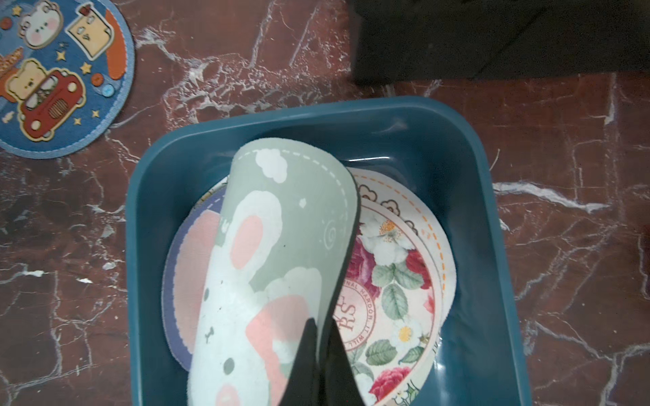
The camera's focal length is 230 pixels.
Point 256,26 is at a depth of 24.2 centimeters.
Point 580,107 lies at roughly 22.7 centimeters from the camera.
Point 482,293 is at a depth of 16.4 centimeters.
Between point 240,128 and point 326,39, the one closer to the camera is point 240,128.
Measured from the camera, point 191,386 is 14.9 centimeters away.
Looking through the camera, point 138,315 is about 15.2 centimeters away.
